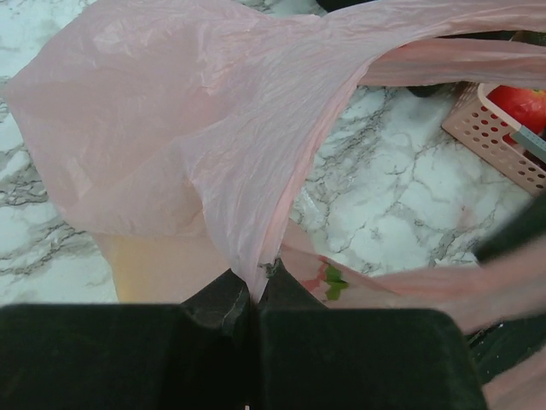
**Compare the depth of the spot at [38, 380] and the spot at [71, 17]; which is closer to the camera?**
The spot at [38, 380], it seems.

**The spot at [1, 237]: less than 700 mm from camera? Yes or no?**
Yes.

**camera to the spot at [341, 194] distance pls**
Roughly 412 mm.

